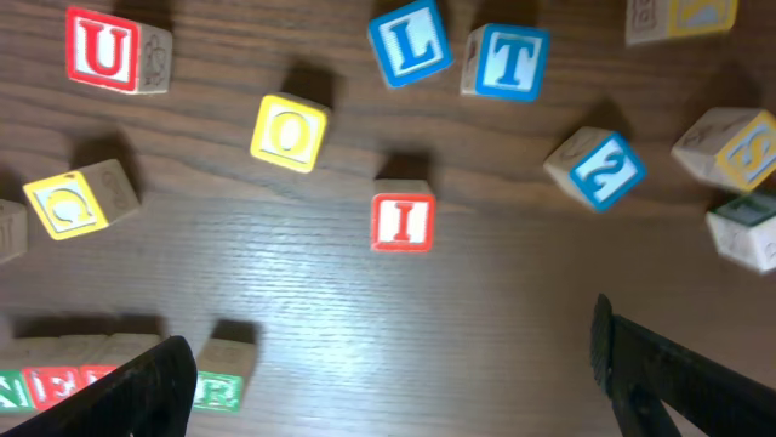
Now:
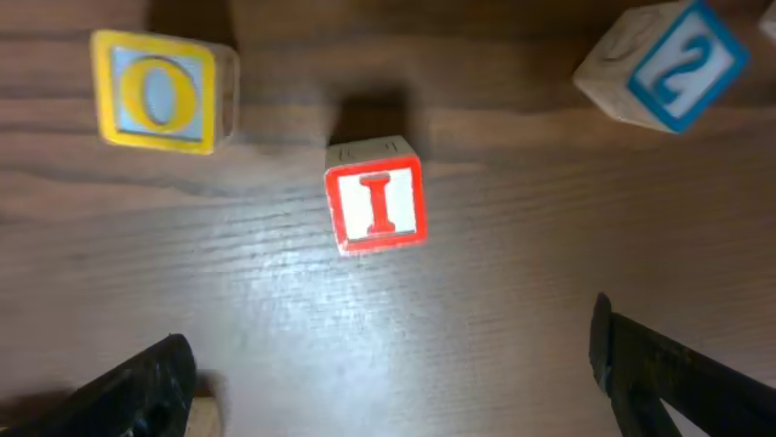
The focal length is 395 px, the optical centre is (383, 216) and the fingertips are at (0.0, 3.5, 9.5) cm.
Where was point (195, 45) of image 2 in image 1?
[316, 109]
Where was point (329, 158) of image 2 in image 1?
[377, 187]
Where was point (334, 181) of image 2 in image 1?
[378, 202]
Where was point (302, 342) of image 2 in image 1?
[326, 315]
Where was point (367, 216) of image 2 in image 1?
[394, 228]
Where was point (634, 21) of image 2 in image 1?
[583, 135]
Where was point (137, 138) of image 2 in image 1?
[269, 156]
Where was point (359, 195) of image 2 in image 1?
[392, 214]
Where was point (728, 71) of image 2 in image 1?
[633, 177]
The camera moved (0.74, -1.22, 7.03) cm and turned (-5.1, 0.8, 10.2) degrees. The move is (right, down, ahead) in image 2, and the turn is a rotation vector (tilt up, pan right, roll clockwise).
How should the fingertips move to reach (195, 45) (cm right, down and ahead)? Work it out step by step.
In image 1: (316, 109)
Lens distortion: small
With the camera's turn undone = (316, 109) rotated by (5.1, -0.8, -10.2) degrees = (287, 85)
Parallax in x = 287 − 195 = 92 px
Pixels from centre = 287 − 383 = -96 px
Depth = (focal length × move right − pixels from centre × move ahead) / parallax = (395 × 0.74 − (-96) × 7.03) / 92 = (292.3 − (-674.88)) / 92 = 967.18 / 92 = 10.5 cm
Right of the camera = (x − centre x) × depth / focal length = (195 − 383) × 10.5 / 395 = -5.0 cm
Down from the camera = (y − centre y) × depth / focal length = (45 − 216) × 10.5 / 395 = -4.5 cm
From the fingertips = (right, down, depth) − fingertips = (-5.0, -4.5, 10.5) − (0.0, 3.5, 9.5) = (-5.0, -8.0, 1.0) cm
Between the fingers? no
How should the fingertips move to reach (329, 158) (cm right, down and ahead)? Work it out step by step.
In image 1: (377, 187)
Lens distortion: small
With the camera's turn undone = (377, 187) rotated by (5.1, -0.8, -10.2) degrees = (363, 154)
Parallax in x = 363 − 329 = 34 px
Pixels from centre = 363 − 383 = -20 px
Depth = (focal length × move right − pixels from centre × move ahead) / parallax = (395 × 0.74 − (-20) × 7.03) / 34 = (292.3 − (-140.6)) / 34 = 432.9 / 34 = 12.7 cm
Right of the camera = (x − centre x) × depth / focal length = (329 − 383) × 12.7 / 395 = -1.7 cm
Down from the camera = (y − centre y) × depth / focal length = (158 − 216) × 12.7 / 395 = -1.9 cm
From the fingertips = (right, down, depth) − fingertips = (-1.7, -1.9, 12.7) − (0.0, 3.5, 9.5) = (-1.7, -5.4, 3.2) cm
Between the fingers? no
